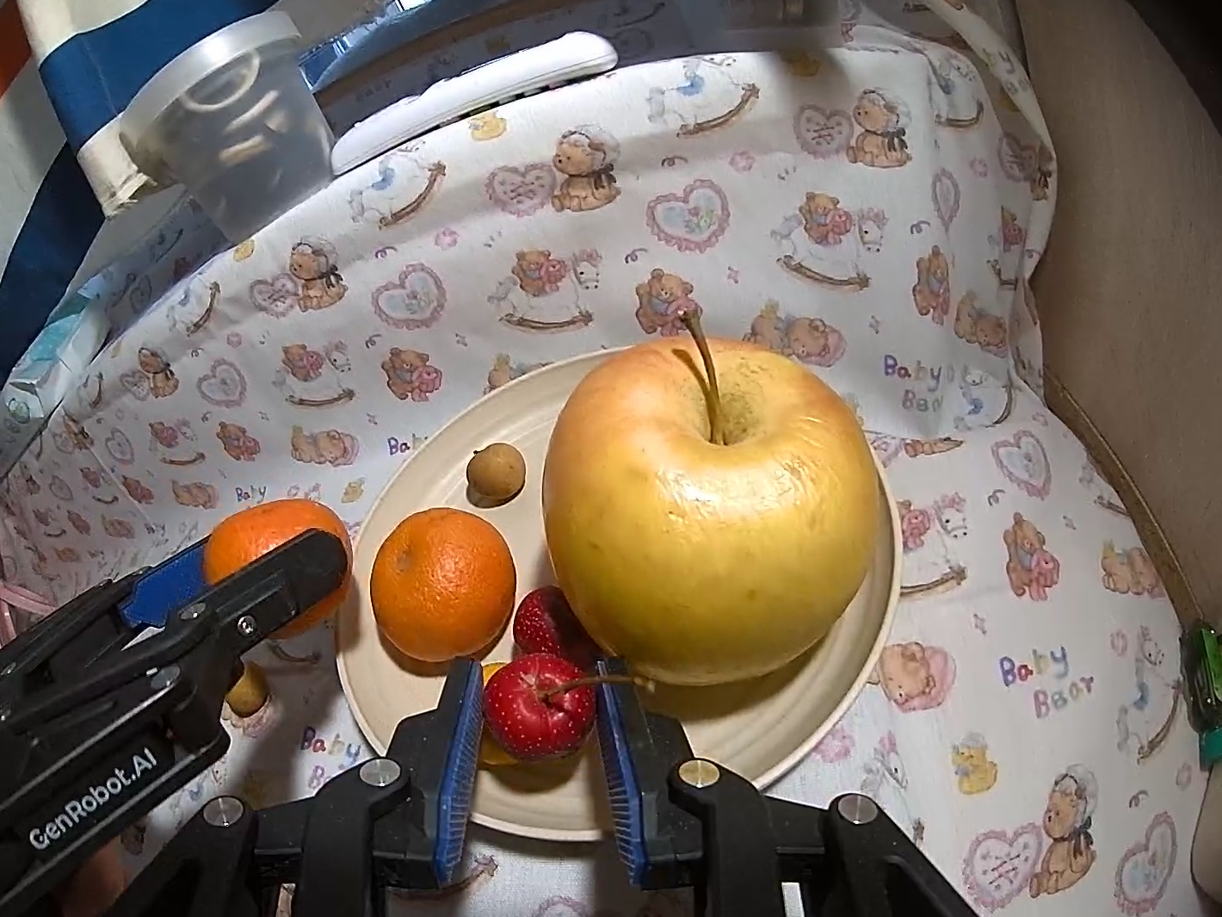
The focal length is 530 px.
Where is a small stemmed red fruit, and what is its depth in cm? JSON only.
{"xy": [539, 703], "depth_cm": 10.8}
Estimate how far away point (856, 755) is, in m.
0.12
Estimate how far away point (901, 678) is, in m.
0.13
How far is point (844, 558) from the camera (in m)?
0.10
